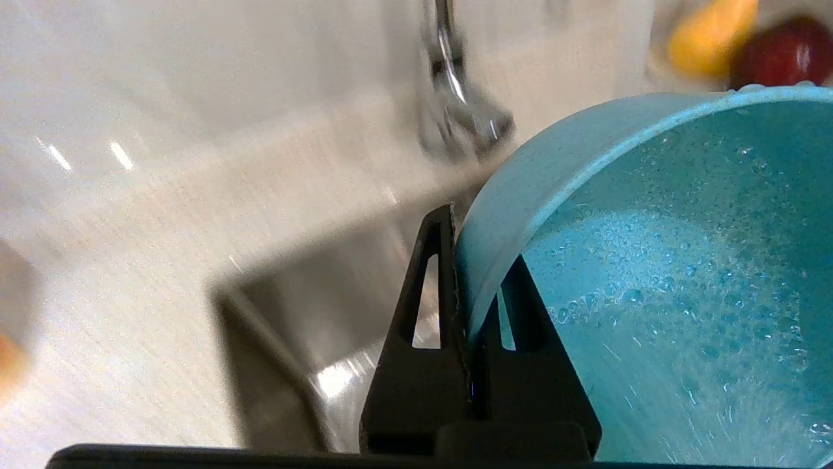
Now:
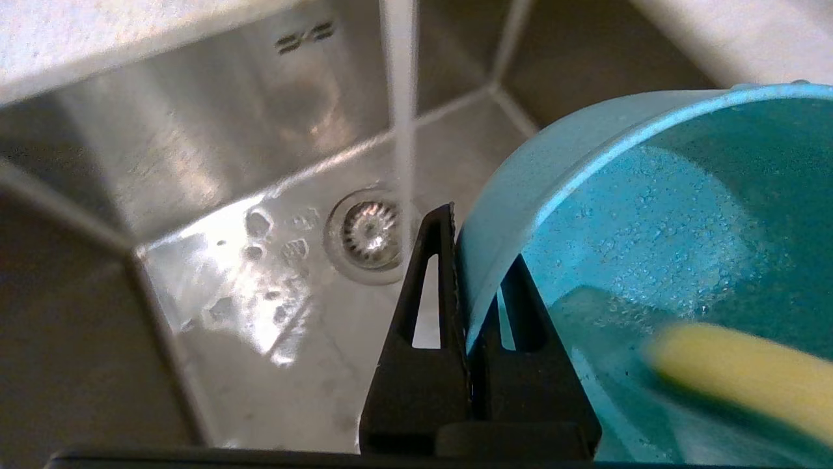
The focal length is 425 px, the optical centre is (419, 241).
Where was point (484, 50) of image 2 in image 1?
hidden
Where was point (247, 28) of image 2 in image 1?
[437, 194]
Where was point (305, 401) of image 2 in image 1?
out of view
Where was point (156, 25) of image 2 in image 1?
[376, 196]
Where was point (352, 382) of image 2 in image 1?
out of view
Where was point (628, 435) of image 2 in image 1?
out of view
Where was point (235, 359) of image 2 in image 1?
out of view
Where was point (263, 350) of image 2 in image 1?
out of view
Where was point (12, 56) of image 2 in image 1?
[284, 223]
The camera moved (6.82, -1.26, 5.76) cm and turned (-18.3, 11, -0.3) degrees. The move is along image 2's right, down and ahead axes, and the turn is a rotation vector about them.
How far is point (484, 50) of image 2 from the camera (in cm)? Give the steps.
Same point in image 1: hidden, so can't triangulate
Depth ≈ 48.6 cm
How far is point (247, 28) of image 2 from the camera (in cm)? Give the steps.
Same point in image 1: (437, 194)
Lens distortion: small
With the camera's turn undone = (437, 194) rotated by (18.3, -11, 0.3) degrees = (353, 44)
Shift in x = 353 − 247 = 106 px
Pixels from centre = 353 − 419 = -66 px
Depth = (focal length × move right − pixels from centre × move ahead) ÷ shift = (425 × 6.82 − (-66) × 5.76) ÷ 106 = (2898.5 − (-380.16)) ÷ 106 = 3278.66 ÷ 106 = 30.9 cm
